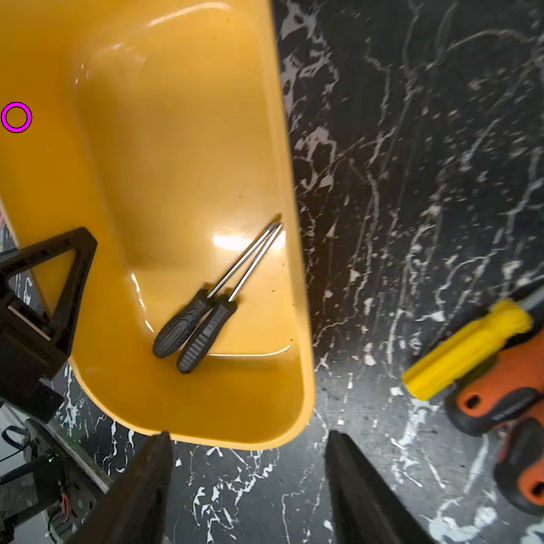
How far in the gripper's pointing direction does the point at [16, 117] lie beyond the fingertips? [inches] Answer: 5.2
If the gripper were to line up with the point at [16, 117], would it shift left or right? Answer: left
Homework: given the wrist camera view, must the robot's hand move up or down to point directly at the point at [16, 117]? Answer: up
